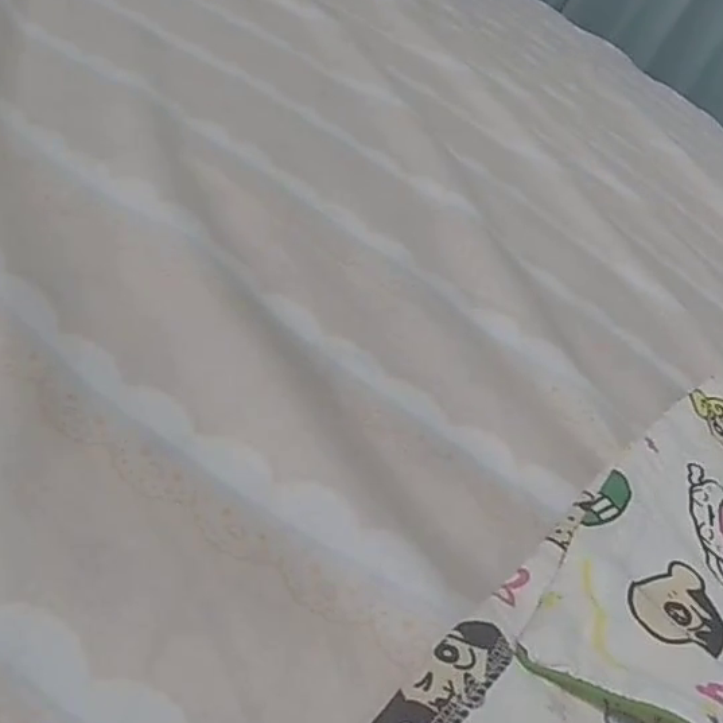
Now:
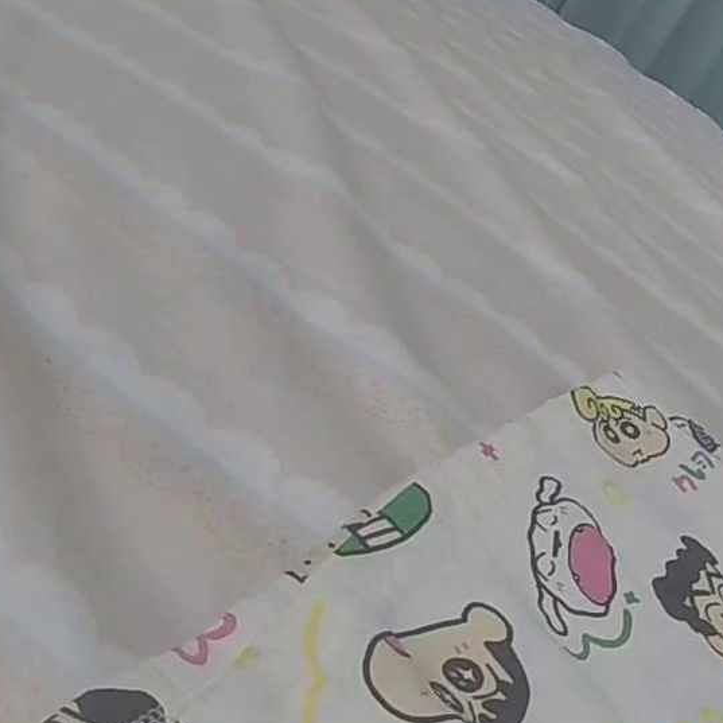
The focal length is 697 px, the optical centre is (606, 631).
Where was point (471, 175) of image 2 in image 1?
[562, 197]
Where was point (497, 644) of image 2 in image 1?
[695, 591]
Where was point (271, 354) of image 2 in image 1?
[477, 363]
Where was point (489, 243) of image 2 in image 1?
[594, 262]
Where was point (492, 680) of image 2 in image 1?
[697, 617]
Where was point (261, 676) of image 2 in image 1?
[562, 613]
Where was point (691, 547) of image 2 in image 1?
out of view
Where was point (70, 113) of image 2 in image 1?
[232, 131]
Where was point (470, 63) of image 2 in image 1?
[521, 79]
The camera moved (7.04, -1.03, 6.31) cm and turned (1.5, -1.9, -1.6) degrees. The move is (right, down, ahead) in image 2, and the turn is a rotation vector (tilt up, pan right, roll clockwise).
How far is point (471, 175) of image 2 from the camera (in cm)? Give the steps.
In image 1: (562, 197)
Lens distortion: too large to triangulate
Depth by eye ≈ 35.6 cm
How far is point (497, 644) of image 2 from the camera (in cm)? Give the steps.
In image 1: (695, 591)
Lens distortion: small
Corrected for the turn = (695, 591) rotated by (-1.5, 1.9, 1.6) degrees = (719, 612)
Shift in x = 719 − 497 = 222 px
Pixels from centre = 719 − 606 = 113 px
Depth = (focal length × move right − pixels from centre × move ahead) / shift = (697 × 7.04 − 113 × 6.31) / 222 = (4906.88 − 713.03) / 222 = 4193.85 / 222 = 18.9 cm
